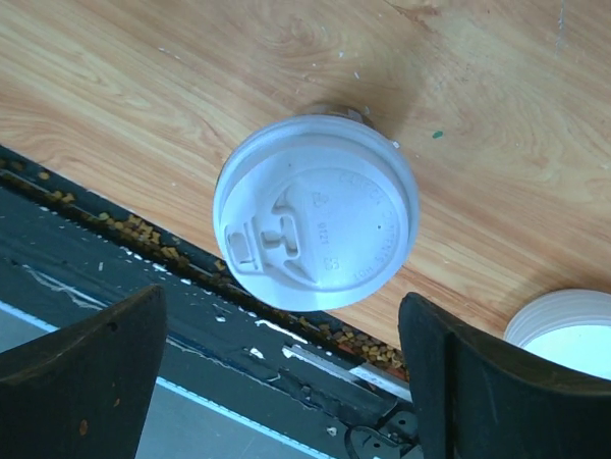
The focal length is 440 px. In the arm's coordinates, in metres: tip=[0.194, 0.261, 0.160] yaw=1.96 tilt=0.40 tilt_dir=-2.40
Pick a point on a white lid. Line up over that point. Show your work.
White lid: at (317, 209)
Where the gripper would land: (299, 240)
Error right in the image ≈ 0.008 m
Error up in the image ≈ 0.014 m
Image right, in the arm's axes = (cos(yaw), sin(yaw)) = (cos(1.96), sin(1.96)) = (-0.379, 0.925)
Image up, in the arm's axes = (-sin(yaw), cos(yaw)) = (-0.925, -0.379)
Move = error right × image right + error up × image up = 0.008 × (-0.379, 0.925) + 0.014 × (-0.925, -0.379) = (-0.016, 0.002) m
Target = tip + move = (0.194, 0.261) + (-0.016, 0.002) = (0.178, 0.263) m
Distance to move = √((-0.016)² + 0.002²) = 0.016 m
Already lined up (within 0.02 m)? 0.016 < 0.02, so yes
